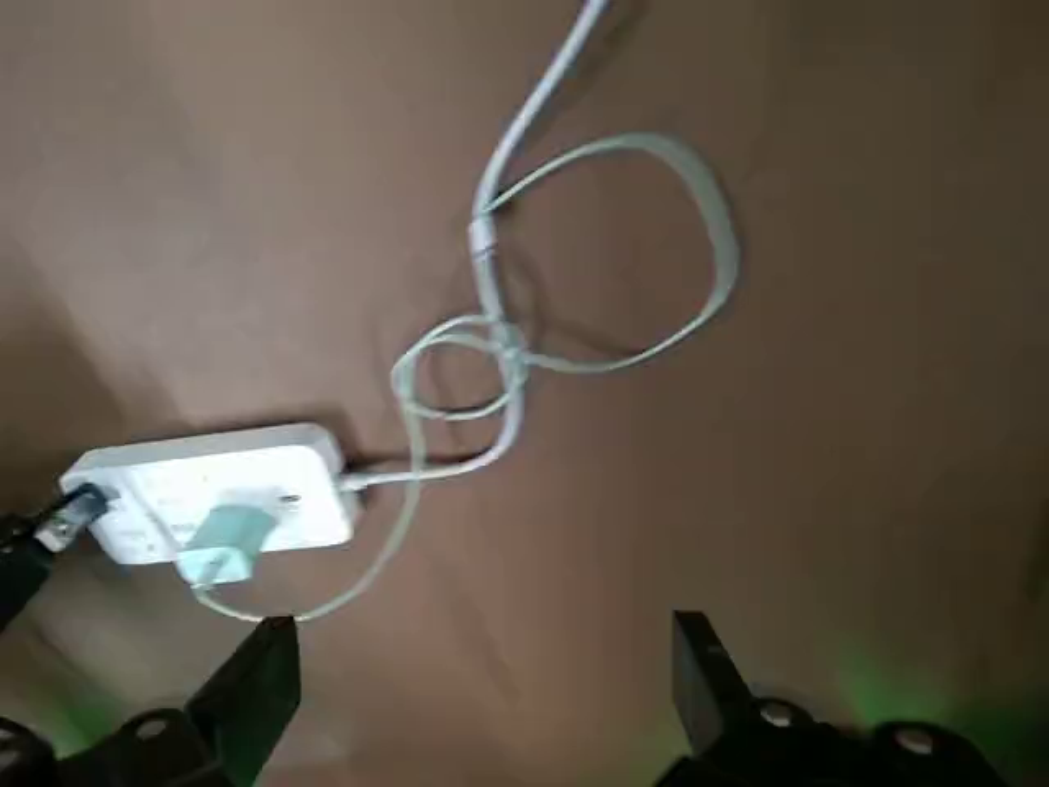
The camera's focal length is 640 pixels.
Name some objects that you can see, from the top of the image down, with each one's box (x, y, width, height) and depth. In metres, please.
1. white cable: [297, 0, 442, 621]; 0.384 m
2. white power strip: [61, 423, 298, 143]; 0.418 m
3. light green charger: [175, 500, 104, 87]; 0.389 m

